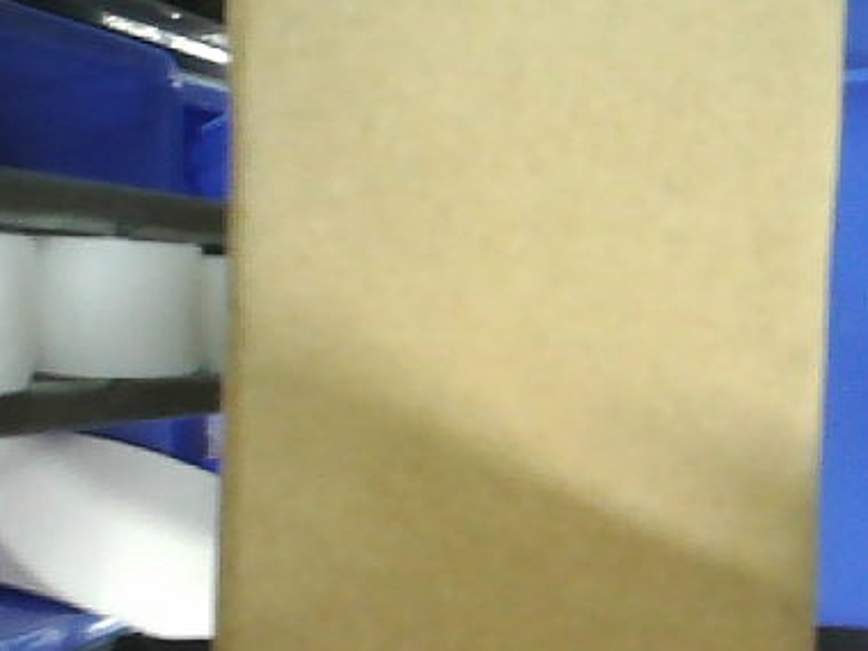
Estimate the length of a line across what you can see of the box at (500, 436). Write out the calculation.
Real span ≈ 4.5 cm
Edge pixels: (230, 430), (818, 444)
Span in the image = √((818 − 230)² + (444 − 430)²) = 588 px
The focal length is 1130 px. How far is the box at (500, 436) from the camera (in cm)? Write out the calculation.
Distance from the camera = focal length × real span / span in the image = 1130 × 4.5 / 588 = 8.6 cm
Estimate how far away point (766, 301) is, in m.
0.087
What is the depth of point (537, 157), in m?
0.085
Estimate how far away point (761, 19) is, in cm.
8.6
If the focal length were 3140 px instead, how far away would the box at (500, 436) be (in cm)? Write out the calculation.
Distance from the camera = focal length × real span / span in the image = 3140 × 4.5 / 588 = 24.0 cm
